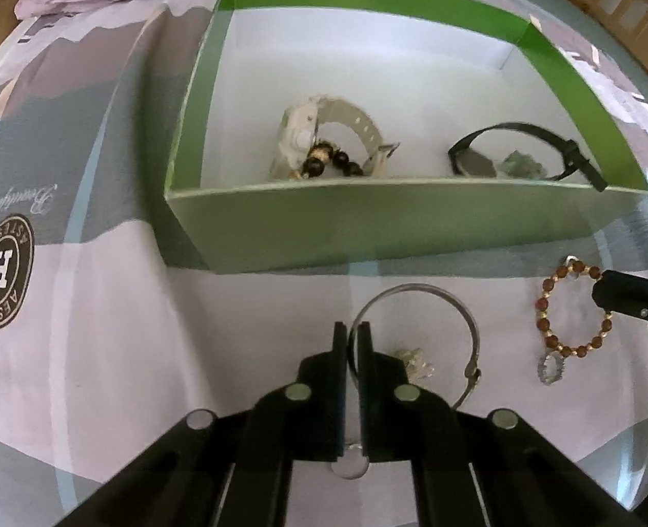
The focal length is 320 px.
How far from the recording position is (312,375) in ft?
0.30

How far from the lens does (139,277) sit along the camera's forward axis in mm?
121

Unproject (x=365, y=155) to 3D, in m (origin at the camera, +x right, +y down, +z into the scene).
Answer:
(0.025, -0.066, 0.184)

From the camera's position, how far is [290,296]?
15.0cm

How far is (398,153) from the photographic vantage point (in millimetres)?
188

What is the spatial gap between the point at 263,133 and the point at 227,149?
0.03 m

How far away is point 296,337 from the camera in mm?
144

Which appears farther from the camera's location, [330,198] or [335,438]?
[330,198]

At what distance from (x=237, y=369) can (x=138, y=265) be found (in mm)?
64

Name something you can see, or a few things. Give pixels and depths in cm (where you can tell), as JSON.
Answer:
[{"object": "silver bangle", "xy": [421, 290]}, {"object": "white watch", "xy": [319, 129]}, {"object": "pale flower charm", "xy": [413, 360], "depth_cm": 14.0}, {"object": "green box", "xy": [401, 228], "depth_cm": 12.6}, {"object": "small sparkly ring", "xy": [551, 369]}]

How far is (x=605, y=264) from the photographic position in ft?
0.59

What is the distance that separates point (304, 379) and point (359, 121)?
0.472 ft

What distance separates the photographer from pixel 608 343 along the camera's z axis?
157 mm

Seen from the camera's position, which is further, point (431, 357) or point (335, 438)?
point (431, 357)

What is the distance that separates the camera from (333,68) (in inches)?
8.39

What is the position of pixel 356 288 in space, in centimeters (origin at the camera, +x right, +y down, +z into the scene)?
(1.6, 1.3, 15.5)

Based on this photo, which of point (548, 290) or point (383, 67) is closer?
point (548, 290)

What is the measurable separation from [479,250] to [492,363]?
0.218 ft
